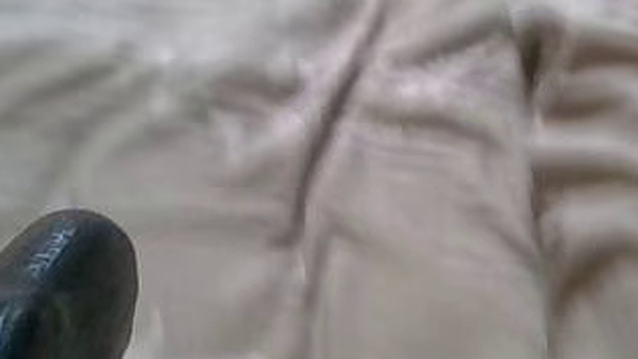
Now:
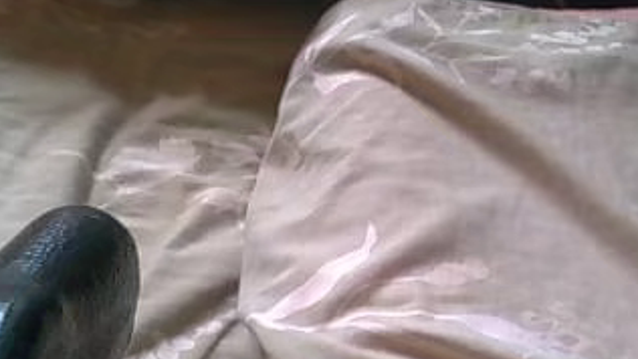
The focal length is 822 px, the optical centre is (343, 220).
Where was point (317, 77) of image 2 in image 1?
out of view
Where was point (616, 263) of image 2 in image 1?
out of view
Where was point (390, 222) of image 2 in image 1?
out of view
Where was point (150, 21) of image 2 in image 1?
out of view
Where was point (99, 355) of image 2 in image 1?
on the gripper
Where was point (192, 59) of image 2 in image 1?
out of view
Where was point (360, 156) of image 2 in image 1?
out of view
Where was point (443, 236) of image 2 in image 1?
out of view
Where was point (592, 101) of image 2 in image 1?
out of view
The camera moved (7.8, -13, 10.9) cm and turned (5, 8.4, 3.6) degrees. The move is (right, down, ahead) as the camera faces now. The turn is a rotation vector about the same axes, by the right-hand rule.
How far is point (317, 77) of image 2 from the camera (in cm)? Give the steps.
Same point in image 1: out of view, so can't triangulate
Estimated depth ≈ 51.3 cm
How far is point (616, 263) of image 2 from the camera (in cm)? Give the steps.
Same point in image 1: out of view, so can't triangulate
Estimated depth ≈ 38.4 cm
